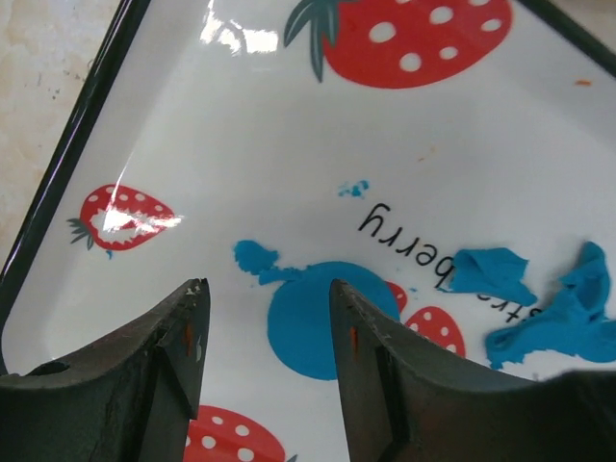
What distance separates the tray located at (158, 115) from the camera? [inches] Close to 6.5 inches.
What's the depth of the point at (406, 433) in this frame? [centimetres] 6.8 centimetres or so.
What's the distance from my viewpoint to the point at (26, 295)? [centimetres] Roughly 18.1 centimetres from the viewpoint.
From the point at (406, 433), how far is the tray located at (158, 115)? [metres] They're about 0.148 metres apart.
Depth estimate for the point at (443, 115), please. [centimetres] Approximately 17.9 centimetres.
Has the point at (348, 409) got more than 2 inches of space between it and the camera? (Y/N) Y
